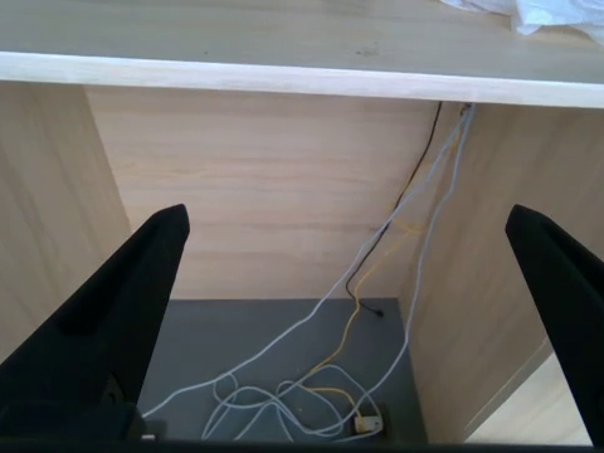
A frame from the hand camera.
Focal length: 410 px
For this image, determine the depth of the spot at <390, 308>.
A) 1.217 m
B) 0.590 m
A

Distance of the spot at <171, 49> from the lens?
A) 0.273 m
B) 0.596 m
A

How far back from the lens is the spot at <276, 370>?
A) 0.303 m
B) 0.576 m
C) 1.096 m
C

Find the real distance, not the image one, between the spot at <276, 370> and the spot at <186, 276>.
A) 0.787 m
B) 0.365 m
B

What's the camera depth reading for the spot at <239, 195>?
A) 0.972 m
B) 1.801 m
C) 3.336 m
D) 6.179 m
A

